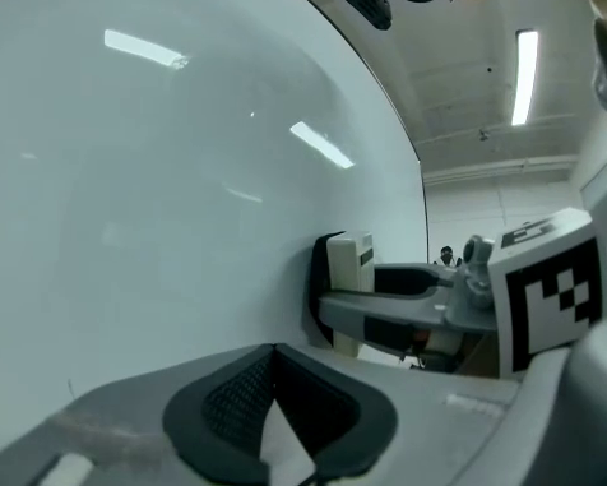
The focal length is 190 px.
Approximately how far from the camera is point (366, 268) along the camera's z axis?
175 mm

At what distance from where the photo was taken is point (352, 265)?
6.42 inches

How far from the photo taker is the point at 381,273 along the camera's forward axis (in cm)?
20.0

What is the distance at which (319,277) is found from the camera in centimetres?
16.9

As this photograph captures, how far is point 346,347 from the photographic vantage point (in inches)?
6.64

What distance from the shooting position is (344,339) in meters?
0.167
